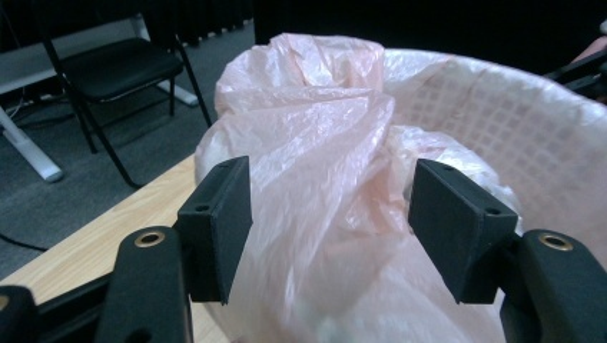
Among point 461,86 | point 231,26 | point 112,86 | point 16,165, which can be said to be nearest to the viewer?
point 461,86

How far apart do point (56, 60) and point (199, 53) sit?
133.3 cm

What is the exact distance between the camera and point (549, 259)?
62 millimetres

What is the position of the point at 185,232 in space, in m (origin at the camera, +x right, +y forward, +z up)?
(-0.027, 0.072, -0.014)

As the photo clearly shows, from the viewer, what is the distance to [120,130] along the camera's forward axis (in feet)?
5.234

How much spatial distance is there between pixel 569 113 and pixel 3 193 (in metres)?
1.815

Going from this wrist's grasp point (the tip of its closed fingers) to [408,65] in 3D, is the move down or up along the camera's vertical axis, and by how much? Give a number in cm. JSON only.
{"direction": "up", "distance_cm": 10.0}

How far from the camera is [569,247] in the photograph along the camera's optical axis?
0.066 m

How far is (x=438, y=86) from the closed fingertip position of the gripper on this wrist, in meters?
0.221

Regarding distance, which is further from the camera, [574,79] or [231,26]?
[231,26]

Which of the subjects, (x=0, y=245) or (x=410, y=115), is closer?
(x=410, y=115)

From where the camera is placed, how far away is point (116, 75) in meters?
1.107

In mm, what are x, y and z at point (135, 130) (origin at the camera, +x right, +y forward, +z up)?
(-866, 1590, 212)

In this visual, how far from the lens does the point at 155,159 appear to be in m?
1.445

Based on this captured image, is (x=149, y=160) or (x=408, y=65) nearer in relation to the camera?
(x=408, y=65)

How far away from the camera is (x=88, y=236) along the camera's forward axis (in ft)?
1.434

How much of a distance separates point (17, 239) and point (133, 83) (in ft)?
2.389

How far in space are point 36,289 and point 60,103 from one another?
179.5cm

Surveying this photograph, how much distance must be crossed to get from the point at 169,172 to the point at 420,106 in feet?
1.369

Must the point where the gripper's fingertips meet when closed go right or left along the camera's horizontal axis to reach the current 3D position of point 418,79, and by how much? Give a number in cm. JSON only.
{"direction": "right", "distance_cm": 9.6}

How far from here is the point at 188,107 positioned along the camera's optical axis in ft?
5.694

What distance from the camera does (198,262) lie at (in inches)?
2.92

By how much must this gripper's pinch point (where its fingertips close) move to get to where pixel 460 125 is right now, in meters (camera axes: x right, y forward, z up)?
(0.136, 0.176, 0.046)

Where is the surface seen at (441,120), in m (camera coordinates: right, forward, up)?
(0.131, 0.294, 0.049)

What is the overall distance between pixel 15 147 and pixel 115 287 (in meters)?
2.002

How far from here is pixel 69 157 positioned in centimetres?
145.3

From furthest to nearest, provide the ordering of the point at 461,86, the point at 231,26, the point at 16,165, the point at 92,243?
the point at 231,26 > the point at 16,165 > the point at 92,243 > the point at 461,86
